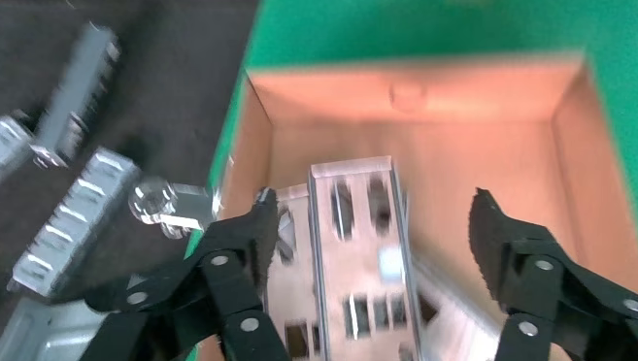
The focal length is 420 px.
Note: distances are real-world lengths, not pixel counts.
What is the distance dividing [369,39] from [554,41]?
11.7 cm

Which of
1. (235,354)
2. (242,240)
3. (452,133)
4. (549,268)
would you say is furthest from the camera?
(452,133)

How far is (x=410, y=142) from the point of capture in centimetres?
24.9

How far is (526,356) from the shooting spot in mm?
82

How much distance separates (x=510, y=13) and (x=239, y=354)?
10.68 inches

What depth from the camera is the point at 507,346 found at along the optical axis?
0.279 ft

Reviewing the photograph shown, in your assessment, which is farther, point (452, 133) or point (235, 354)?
point (452, 133)

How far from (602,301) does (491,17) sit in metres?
0.221

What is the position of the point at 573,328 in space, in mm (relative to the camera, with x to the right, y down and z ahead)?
(66, 39, 103)

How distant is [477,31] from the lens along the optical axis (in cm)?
26.5

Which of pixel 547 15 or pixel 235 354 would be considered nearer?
pixel 235 354

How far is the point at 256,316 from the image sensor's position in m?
0.096

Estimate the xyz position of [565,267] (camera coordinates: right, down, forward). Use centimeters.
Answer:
(7.0, 2.5, 11.3)

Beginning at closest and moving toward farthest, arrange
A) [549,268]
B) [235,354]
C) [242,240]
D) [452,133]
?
[235,354]
[549,268]
[242,240]
[452,133]

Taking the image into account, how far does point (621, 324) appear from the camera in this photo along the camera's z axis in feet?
0.302

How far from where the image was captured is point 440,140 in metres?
0.247

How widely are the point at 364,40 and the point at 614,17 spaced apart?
0.159 metres

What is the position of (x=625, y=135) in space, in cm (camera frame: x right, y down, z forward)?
(17.2, -2.6, 22.3)

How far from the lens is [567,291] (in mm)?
110

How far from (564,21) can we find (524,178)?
11.2cm

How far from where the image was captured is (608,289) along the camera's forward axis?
0.103m

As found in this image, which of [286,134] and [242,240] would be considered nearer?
[242,240]
